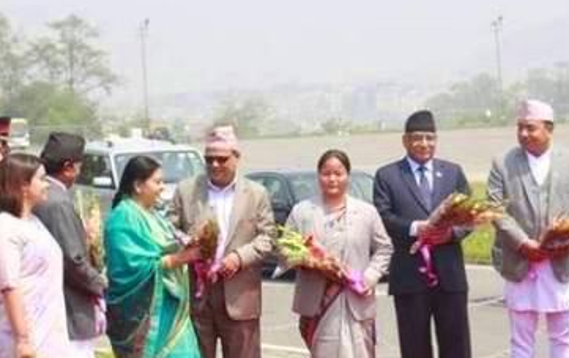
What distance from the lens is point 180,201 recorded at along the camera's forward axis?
10.9 metres

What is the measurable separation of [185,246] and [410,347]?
1.76m

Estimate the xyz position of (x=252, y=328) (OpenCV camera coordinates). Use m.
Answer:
(-0.17, 0.82, 10.73)

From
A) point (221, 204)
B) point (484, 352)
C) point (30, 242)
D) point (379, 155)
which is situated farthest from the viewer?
point (379, 155)

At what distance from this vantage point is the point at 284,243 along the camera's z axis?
1065 centimetres

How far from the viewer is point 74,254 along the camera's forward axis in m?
9.90

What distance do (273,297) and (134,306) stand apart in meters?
12.4

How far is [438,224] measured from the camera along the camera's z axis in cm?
1113

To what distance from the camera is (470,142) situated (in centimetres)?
7933

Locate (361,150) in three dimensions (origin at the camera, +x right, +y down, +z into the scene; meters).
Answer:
(2.98, -1.09, 75.86)

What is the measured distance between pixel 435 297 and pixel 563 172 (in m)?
1.05

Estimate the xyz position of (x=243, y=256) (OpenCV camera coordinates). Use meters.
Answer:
(-0.22, 0.42, 10.59)

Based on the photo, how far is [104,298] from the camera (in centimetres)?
1036

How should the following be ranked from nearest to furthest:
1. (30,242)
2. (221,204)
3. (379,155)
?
1. (30,242)
2. (221,204)
3. (379,155)

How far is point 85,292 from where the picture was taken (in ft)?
33.0

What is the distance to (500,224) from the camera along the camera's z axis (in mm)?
11433

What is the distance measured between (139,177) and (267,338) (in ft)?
26.0

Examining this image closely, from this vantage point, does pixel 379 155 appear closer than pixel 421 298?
No

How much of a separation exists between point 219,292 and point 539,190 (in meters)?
2.10

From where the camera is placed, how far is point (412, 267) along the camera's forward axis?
11.4 metres

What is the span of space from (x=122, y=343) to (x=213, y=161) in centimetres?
115

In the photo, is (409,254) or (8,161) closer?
(8,161)

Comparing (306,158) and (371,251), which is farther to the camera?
(306,158)
